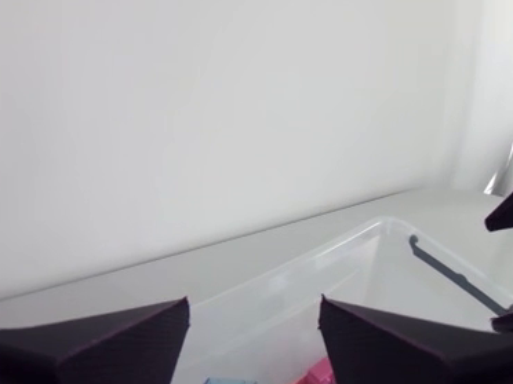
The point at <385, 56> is 307mm above the tabletop.
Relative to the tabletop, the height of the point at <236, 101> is 232mm.
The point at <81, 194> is 140mm above the tabletop.
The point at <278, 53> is 301mm above the tabletop.
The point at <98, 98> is 268mm above the tabletop.
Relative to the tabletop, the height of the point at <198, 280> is 0mm.
